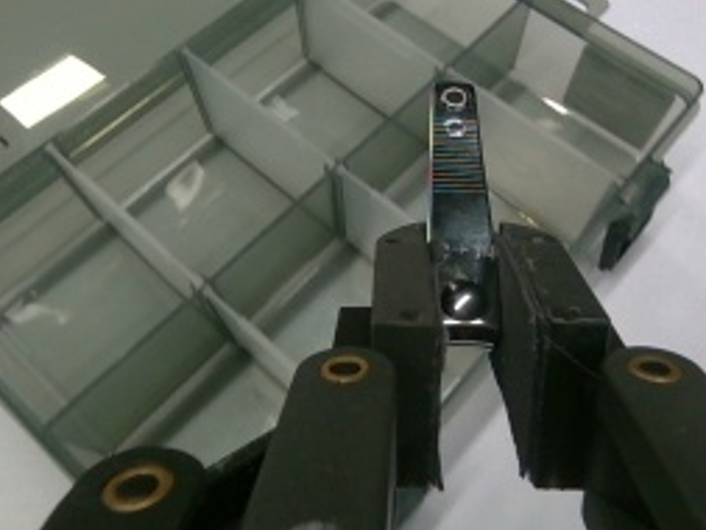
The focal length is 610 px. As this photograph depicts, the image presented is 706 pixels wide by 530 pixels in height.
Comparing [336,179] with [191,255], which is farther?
[191,255]

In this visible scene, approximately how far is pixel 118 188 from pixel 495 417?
0.479ft

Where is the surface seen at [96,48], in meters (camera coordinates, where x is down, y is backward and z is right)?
(-0.084, -0.240, -0.098)

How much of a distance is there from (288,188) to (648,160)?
112 millimetres

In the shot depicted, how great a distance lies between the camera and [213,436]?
177 millimetres

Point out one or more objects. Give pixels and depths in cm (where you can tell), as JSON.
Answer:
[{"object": "nail clipper", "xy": [459, 199], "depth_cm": 11.7}, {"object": "open clear box", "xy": [160, 232]}]

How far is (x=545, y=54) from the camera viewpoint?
0.691 feet

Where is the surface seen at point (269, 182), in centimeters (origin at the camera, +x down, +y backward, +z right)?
(-2.9, -21.3, -2.8)

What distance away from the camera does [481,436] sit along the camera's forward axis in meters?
0.17

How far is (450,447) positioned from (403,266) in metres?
0.10

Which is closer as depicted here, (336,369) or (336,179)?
(336,369)

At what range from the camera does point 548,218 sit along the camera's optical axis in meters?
0.20

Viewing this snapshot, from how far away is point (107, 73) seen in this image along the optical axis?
9.23 inches

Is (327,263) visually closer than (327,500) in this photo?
No

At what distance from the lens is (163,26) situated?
0.803 feet

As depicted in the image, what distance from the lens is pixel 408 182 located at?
21.1cm

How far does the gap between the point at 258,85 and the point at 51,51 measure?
8.2cm

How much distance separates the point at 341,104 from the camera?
22.7cm
